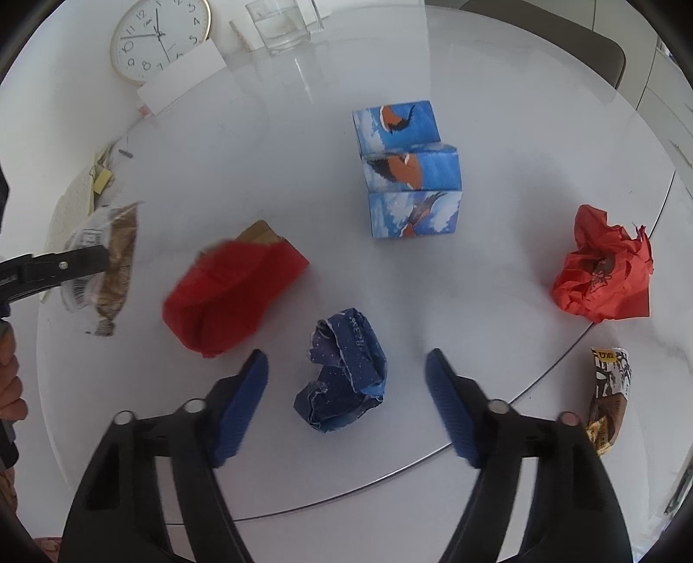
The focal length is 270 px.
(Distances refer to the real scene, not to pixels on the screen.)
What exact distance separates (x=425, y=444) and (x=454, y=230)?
117 mm

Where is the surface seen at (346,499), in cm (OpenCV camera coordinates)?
(0.1, 11.3, 10.8)

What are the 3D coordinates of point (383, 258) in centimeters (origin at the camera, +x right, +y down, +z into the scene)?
(2.1, -1.5, 15.0)

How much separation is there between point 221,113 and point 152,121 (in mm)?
292

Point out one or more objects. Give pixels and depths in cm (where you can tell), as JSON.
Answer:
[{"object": "bench", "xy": [497, 303], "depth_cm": 12.7}, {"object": "red bag", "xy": [229, 297]}, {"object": "crumpled blue wad", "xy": [344, 374], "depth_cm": 10.4}]

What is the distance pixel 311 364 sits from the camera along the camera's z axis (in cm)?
13.8

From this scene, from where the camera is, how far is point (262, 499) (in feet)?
0.375

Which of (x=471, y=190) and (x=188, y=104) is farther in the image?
(x=188, y=104)

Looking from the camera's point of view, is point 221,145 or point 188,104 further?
point 188,104

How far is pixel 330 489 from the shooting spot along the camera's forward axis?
11.1 cm

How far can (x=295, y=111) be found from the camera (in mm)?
227

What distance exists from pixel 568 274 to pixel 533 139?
0.449 ft

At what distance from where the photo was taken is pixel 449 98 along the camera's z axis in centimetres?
19.1

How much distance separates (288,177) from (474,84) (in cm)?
21.9

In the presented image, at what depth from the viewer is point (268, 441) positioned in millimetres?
127

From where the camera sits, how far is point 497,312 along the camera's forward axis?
12.5 centimetres

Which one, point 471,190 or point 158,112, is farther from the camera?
point 158,112

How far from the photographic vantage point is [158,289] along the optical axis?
0.606 ft
